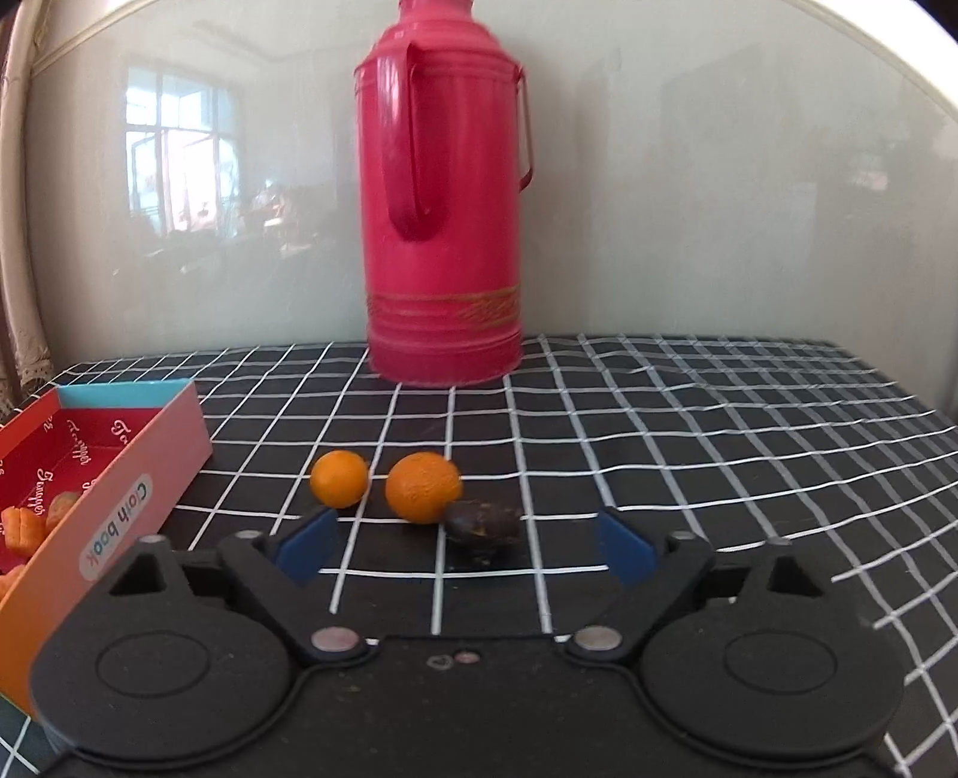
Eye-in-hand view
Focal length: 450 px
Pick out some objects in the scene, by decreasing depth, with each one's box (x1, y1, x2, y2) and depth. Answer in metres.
1. red thermos flask: [356, 0, 532, 387]; 0.291 m
2. orange fruit: [310, 450, 369, 509]; 0.223 m
3. orange fruit: [385, 452, 462, 524]; 0.211 m
4. dark brown fruit: [443, 501, 522, 563]; 0.187 m

